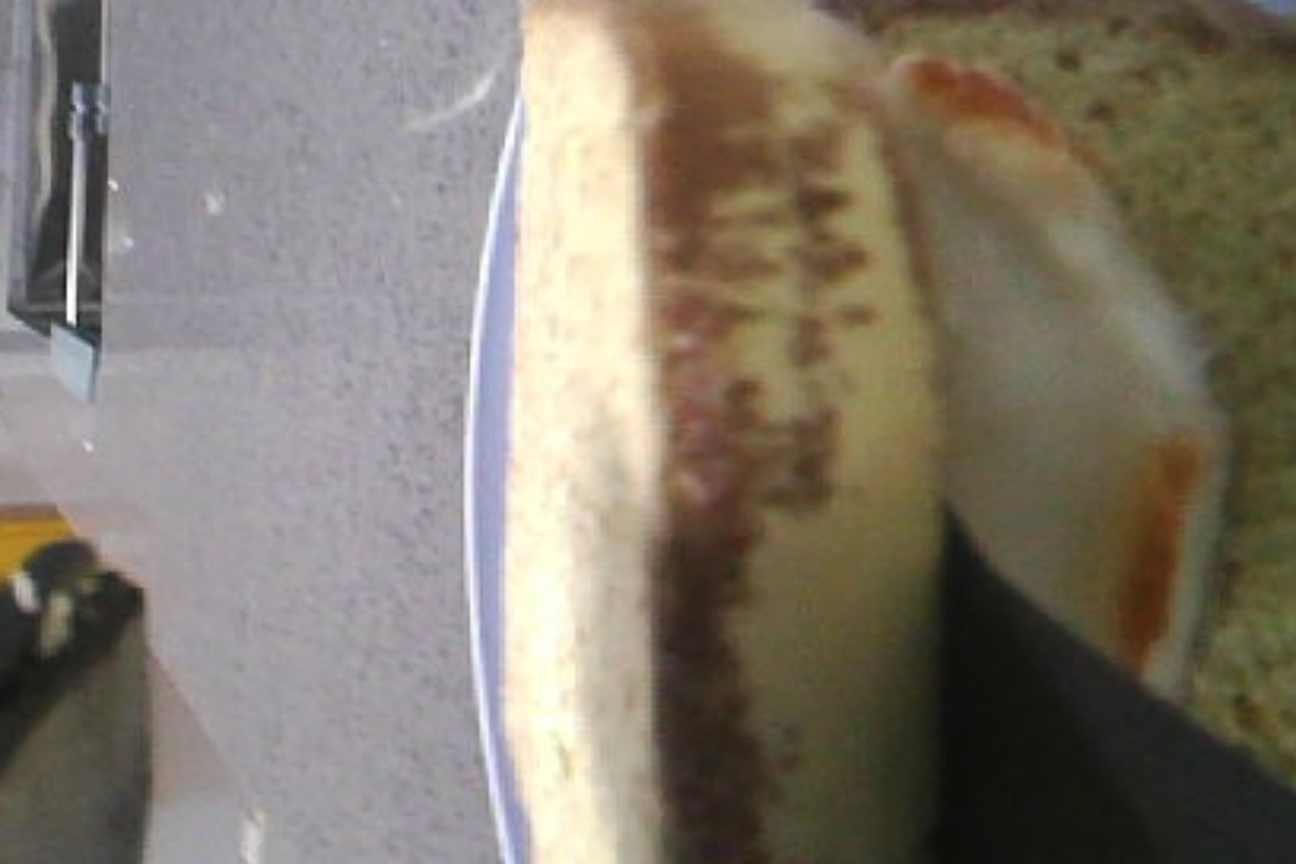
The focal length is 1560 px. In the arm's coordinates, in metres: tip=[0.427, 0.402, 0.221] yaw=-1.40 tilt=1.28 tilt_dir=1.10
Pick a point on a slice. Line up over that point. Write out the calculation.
Slice: at (722, 481)
Going straight down, the gripper lands at: (584, 647)
Offset right in the image ≈ 0.025 m
Offset up in the image ≈ 0.011 m
Image right, in the arm's axes = (cos(yaw), sin(yaw)) = (cos(-1.40), sin(-1.40)) = (0.170, -0.985)
Image up, in the arm's axes = (-sin(yaw), cos(yaw)) = (0.985, 0.170)
Move = offset right × image right + offset up × image up = 0.025 × (0.170, -0.985) + 0.011 × (0.985, 0.170) = (0.015, -0.023) m
Goal = tip + move = (0.427, 0.402) + (0.015, -0.023) = (0.442, 0.379) m
Length of the move = √(0.015² + (-0.023)²) = 0.027 m
Lined up already (within 0.02 m)? 0.027 ≥ 0.02, so no
